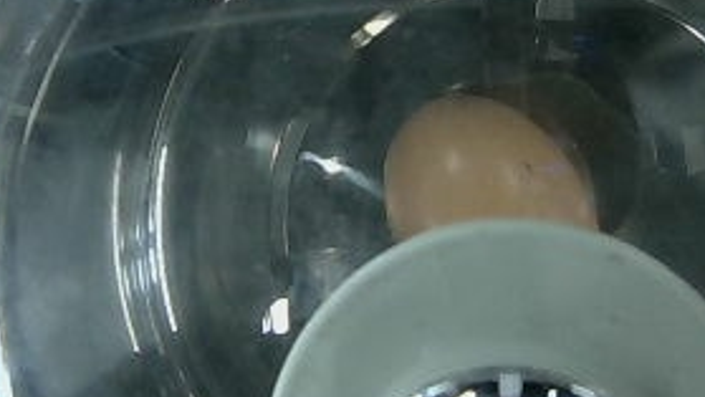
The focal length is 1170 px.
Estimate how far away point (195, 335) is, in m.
0.269
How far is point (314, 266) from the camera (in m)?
0.280
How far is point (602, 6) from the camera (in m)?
0.267
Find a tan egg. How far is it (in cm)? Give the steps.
Pixel: (466, 158)
Opposite edges: (384, 170), (573, 160)
Apparent size = sqrt((573 - 384)^2 + (170 - 160)^2) = 189 px
Actual size: about 4.3 cm
Distance from the camera = focal length * actual size / apparent size = 1170 * 4.3 / 189 = 26.6 cm
